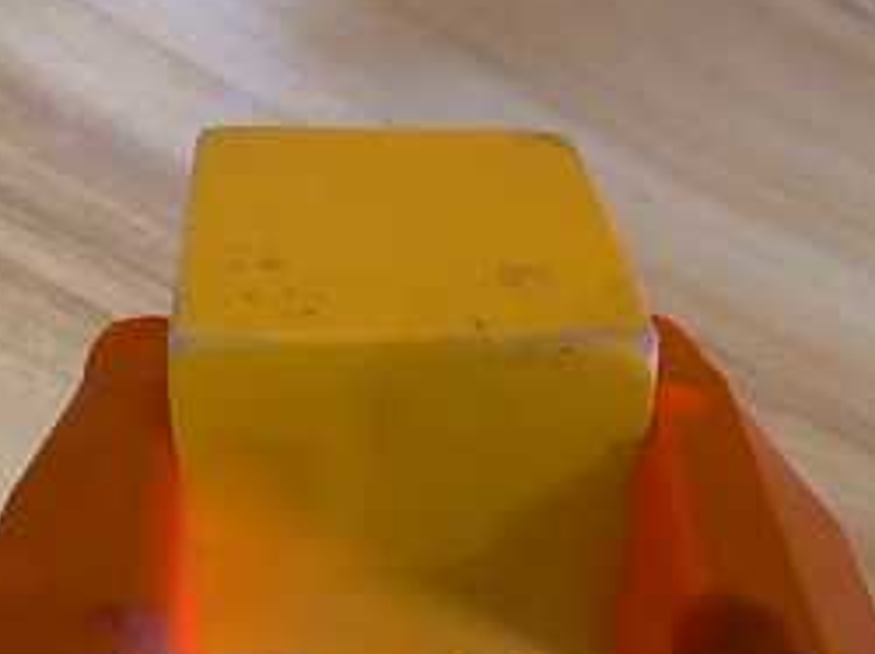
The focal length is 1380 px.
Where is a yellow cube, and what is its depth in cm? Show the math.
Position in the image: (411, 320)
Endpoints: (173, 403), (652, 403)
Size in the image = 652 - 173 = 479 px
Physical size ~ 4.1 cm
Depth = focal length * physical size / size in the image = 1380 * 4.1 / 479 = 11.8 cm
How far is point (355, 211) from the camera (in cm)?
12.8
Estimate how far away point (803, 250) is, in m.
0.21
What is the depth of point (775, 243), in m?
0.21
